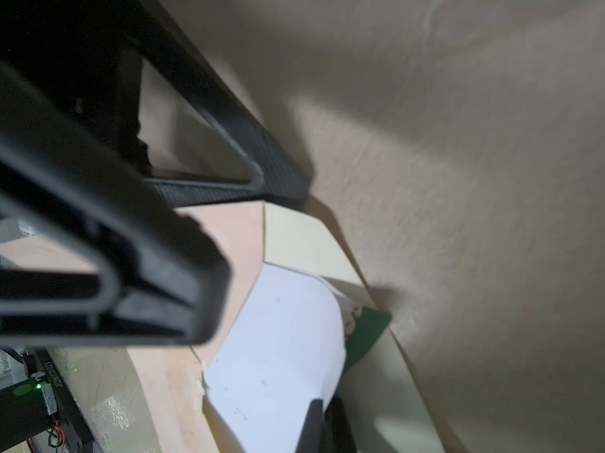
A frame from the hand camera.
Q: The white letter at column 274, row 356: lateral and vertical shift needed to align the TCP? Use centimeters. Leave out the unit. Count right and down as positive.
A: (-1.7, -1.0)
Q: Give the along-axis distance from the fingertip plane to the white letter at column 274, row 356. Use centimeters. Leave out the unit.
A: 1.5
